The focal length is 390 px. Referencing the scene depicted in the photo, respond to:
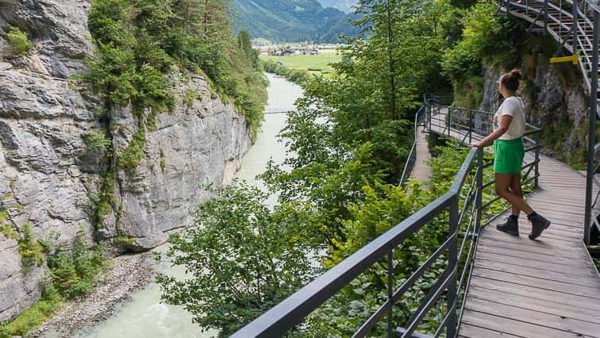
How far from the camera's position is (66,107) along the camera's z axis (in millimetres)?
16031

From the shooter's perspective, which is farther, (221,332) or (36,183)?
(36,183)

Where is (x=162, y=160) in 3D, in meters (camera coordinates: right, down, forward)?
(-6.82, -0.41, 19.42)

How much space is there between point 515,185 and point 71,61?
1776cm

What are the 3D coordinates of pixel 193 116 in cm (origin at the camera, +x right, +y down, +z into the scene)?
(-584, -289, 2144)

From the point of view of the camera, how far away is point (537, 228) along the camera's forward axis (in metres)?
4.39

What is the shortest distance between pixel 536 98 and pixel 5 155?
17.8 m

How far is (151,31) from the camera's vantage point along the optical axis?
67.8 feet

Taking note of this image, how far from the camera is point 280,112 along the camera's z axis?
45.9m

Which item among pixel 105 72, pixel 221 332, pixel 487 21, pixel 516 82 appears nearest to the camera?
pixel 516 82

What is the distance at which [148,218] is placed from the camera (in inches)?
735

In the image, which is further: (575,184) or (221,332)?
(221,332)

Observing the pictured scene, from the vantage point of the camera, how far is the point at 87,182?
55.9 feet

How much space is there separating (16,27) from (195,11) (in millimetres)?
10282

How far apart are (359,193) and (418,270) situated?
10823 millimetres

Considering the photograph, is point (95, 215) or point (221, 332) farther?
point (95, 215)

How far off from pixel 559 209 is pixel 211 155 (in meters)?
20.3

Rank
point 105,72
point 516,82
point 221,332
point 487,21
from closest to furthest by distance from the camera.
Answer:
point 516,82, point 221,332, point 487,21, point 105,72

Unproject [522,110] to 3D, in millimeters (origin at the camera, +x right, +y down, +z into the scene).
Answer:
(2374, -622, 4180)

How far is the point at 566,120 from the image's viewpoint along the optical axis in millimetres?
10133

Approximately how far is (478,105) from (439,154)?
3.29 metres

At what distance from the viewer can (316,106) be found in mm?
17469

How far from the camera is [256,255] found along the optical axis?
1070cm
